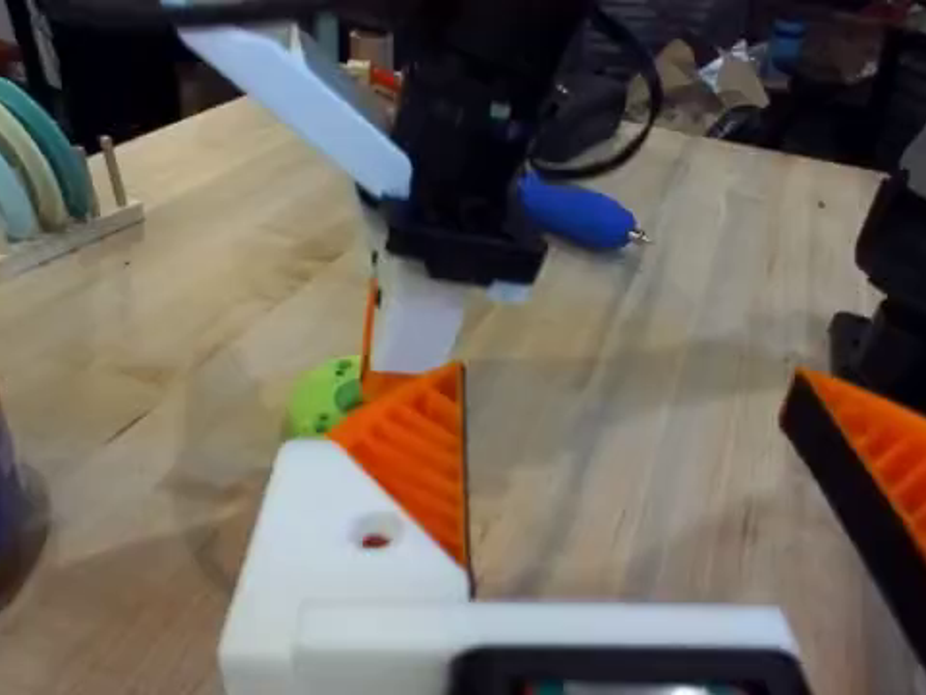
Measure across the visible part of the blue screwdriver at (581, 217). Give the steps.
Real span ≈ 4.4 cm
Endpoints: (573, 240), (592, 191)
Span in the image = √((592 - 573)² + (240 - 191)²) = 53 px
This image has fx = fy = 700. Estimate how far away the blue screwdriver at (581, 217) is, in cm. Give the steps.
Distance = focal length · real span / span in the image = 700 · 4.4 / 53 = 58.1 cm
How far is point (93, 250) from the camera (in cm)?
55.6
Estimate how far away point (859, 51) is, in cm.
179.0
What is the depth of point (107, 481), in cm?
36.6
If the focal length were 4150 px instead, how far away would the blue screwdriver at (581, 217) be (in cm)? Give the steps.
Distance = focal length · real span / span in the image = 4150 · 4.4 / 53 = 344.5 cm
